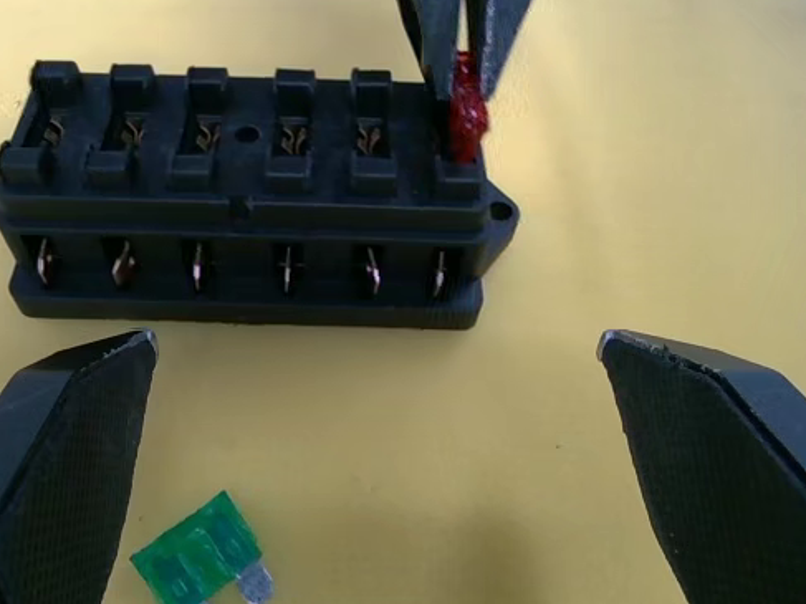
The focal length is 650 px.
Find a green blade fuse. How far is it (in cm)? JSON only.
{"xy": [209, 551], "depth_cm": 10.4}
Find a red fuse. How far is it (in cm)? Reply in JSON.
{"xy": [467, 124], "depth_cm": 11.6}
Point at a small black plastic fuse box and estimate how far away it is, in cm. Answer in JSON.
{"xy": [302, 199], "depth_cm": 11.8}
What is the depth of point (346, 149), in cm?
12.5
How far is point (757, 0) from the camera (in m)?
0.198
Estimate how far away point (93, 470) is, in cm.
7.6
